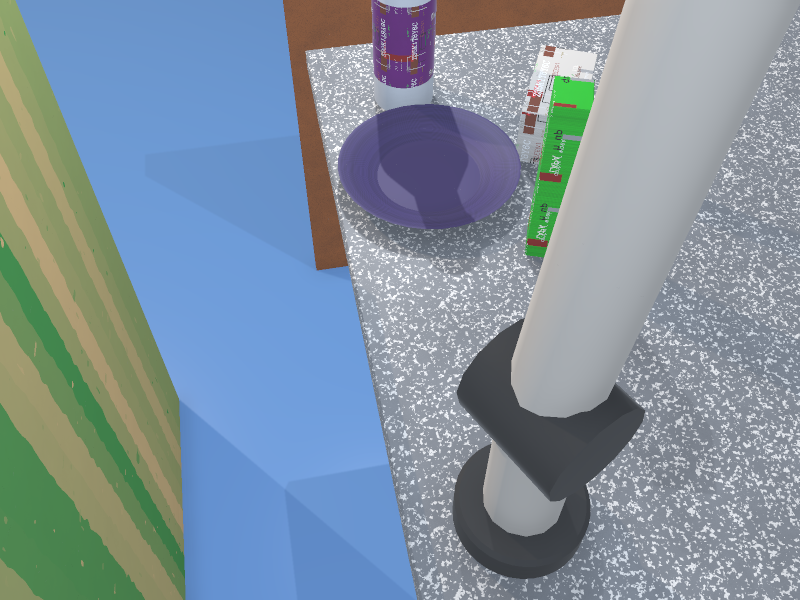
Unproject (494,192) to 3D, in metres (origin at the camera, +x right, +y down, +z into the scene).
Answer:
(0.108, -0.122, 0.920)

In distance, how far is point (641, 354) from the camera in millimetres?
800

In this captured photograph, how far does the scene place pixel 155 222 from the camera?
6.720 ft

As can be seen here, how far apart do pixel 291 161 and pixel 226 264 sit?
38.9 cm

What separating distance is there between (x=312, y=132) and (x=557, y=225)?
4.107ft

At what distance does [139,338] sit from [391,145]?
0.673 m

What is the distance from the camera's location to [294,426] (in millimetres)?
1688

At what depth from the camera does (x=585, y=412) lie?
502 millimetres

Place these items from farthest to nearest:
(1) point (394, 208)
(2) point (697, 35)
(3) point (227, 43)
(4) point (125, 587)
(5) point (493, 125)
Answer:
(3) point (227, 43) → (4) point (125, 587) → (5) point (493, 125) → (1) point (394, 208) → (2) point (697, 35)

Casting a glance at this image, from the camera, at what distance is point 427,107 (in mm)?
1000

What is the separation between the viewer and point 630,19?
0.334m

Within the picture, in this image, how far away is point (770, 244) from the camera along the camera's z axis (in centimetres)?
89.0

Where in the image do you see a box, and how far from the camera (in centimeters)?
(557, 156), 76.4 centimeters

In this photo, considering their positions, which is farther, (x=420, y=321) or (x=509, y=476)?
(x=420, y=321)

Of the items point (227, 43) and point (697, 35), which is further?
point (227, 43)

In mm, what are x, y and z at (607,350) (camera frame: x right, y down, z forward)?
(117, 29, 456)

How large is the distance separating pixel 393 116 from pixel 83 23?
1.999 metres

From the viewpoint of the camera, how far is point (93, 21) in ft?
8.515
